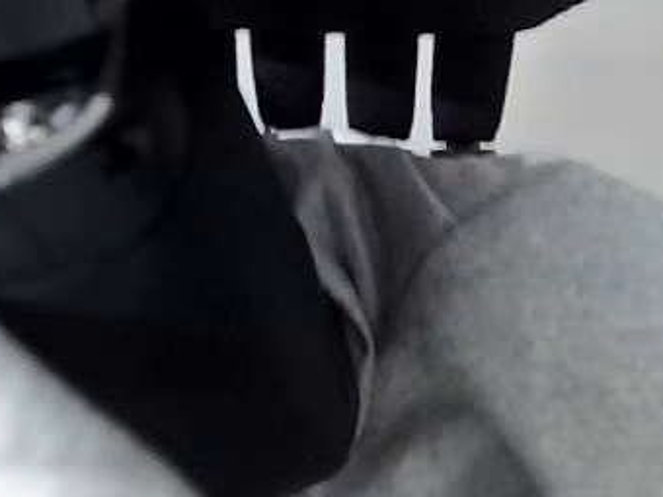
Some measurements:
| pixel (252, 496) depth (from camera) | 8.2 centimeters |
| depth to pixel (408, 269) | 9.2 centimeters |
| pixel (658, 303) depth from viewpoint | 9.0 centimeters |
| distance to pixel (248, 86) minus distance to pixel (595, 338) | 8.0 centimeters |
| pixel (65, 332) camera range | 6.4 centimeters |
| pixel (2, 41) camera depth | 5.3 centimeters |
